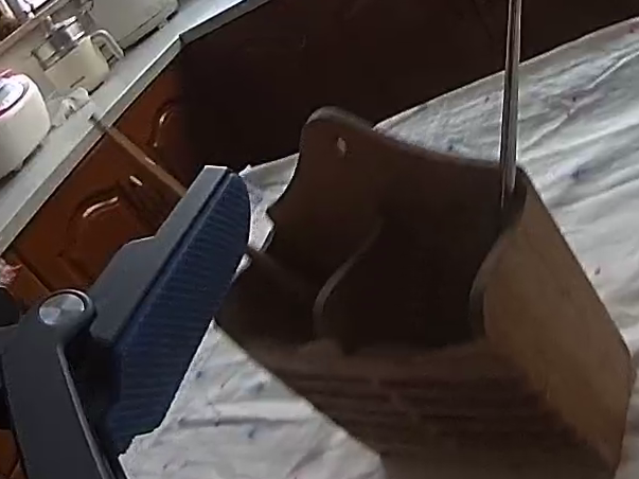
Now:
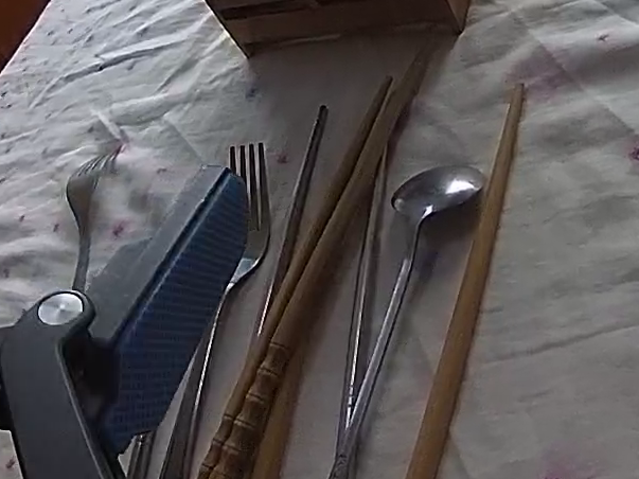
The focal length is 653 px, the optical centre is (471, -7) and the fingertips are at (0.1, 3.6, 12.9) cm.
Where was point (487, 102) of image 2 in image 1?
out of view
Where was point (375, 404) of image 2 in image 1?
out of view
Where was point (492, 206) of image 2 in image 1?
out of view
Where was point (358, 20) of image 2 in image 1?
[502, 458]
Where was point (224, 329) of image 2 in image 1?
out of view
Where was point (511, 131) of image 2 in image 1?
out of view
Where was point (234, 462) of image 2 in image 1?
out of view
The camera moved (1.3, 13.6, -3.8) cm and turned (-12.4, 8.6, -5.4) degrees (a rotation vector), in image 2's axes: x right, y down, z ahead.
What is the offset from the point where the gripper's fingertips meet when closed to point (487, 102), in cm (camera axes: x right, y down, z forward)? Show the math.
Same point in image 1: out of view, so can't triangulate
Depth by eye ≈ 25.4 cm
Right of the camera = (x - centre x) * depth / focal length = (487 - 471) * 25.4 / 653 = 0.6 cm
Down from the camera = (y - centre y) * depth / focal length = (102 - (-7)) * 25.4 / 653 = 4.2 cm
Offset = (right, down, depth) - fingertips = (0.6, 4.2, 25.4) - (0.1, 3.6, 12.9) = (0.5, 0.6, 12.5) cm
Would the fingertips close on that exact spot? no
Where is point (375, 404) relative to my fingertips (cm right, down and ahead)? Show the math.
Same point in image 1: out of view, so can't triangulate
Depth by eye ≈ 16.5 cm
Right of the camera ≈ -2.9 cm
Down from the camera ≈ 12.3 cm
Offset = (right, down, depth) - fingertips = (-2.9, 12.3, 16.5) - (0.1, 3.6, 12.9) = (-3.0, 8.7, 3.6) cm
Would the fingertips close on that exact spot? no
